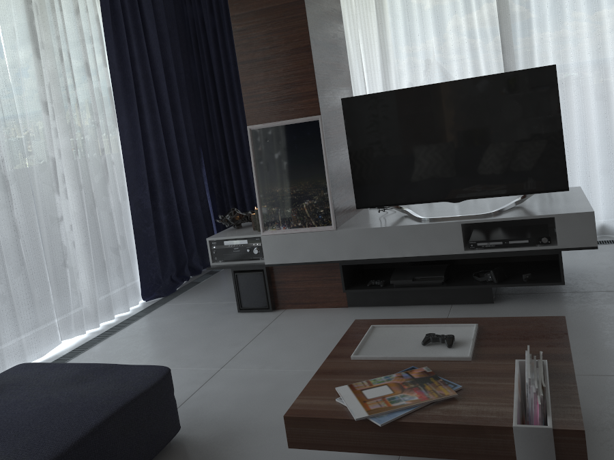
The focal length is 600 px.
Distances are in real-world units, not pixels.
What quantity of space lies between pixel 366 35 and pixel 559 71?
1.52 m

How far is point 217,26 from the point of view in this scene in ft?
16.9

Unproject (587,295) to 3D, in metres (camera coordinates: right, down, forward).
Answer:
(1.56, 0.36, 3.42)

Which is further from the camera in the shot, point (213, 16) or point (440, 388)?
point (213, 16)

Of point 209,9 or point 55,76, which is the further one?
point 209,9

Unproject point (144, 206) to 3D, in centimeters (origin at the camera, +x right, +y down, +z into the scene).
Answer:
(-125, -18, 463)

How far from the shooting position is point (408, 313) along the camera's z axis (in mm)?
3553

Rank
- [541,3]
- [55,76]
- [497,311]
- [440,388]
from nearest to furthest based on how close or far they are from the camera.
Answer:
[440,388] < [497,311] < [55,76] < [541,3]

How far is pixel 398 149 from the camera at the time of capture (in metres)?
3.63

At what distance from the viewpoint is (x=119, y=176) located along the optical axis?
4.45 m

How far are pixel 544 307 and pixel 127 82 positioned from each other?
3.29m

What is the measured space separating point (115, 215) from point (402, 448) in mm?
3148

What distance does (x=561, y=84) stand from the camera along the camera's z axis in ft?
14.5

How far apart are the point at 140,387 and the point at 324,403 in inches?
31.6

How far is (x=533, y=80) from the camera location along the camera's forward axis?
10.8 ft

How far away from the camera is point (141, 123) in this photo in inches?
185

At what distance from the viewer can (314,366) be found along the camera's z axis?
9.84ft

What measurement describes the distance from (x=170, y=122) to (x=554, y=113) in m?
3.02

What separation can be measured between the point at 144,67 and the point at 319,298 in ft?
7.77

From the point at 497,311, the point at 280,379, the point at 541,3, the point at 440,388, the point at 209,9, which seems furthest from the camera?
the point at 209,9

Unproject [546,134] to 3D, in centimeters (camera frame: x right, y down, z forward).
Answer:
(133, -53, 334)

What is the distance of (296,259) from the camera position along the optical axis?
12.5ft
